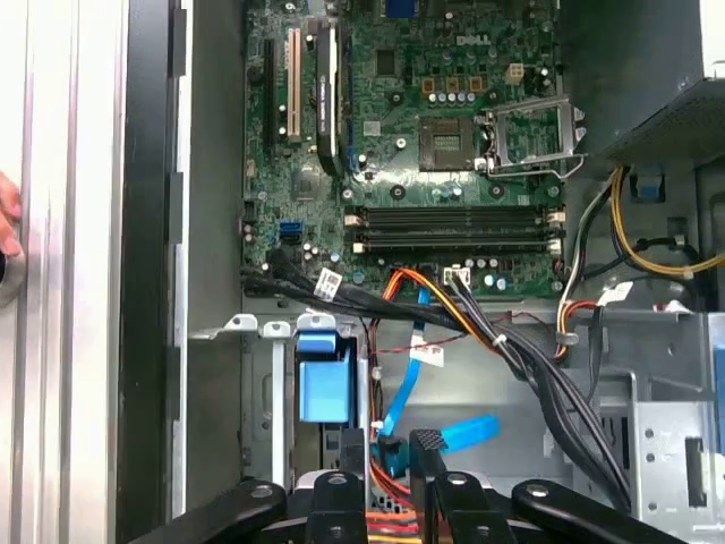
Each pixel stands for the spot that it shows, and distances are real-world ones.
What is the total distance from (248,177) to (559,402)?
26.7 cm

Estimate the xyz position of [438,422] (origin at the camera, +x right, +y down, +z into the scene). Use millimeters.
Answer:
(60, 110, 341)

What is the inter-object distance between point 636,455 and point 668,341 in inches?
2.54

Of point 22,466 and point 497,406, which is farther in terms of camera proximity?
point 22,466

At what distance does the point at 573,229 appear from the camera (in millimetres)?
343

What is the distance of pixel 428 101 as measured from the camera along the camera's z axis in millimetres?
352

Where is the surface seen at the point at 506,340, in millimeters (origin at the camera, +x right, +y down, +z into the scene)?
(94, 41, 288)

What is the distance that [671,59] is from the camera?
0.230m

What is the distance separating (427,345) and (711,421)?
0.504 ft

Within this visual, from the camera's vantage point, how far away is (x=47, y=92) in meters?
0.388

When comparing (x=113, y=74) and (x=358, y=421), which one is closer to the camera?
(x=358, y=421)

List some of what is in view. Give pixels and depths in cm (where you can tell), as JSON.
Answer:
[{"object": "blue flat cable", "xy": [452, 433]}, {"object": "motherboard", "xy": [443, 149], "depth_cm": 34.9}]

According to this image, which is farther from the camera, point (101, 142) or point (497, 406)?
point (101, 142)

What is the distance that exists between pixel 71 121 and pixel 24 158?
0.052 meters

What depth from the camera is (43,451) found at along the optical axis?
14.44 inches

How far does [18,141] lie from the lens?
38.6 cm

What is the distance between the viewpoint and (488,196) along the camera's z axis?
1.122 ft

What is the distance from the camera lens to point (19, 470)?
365 millimetres
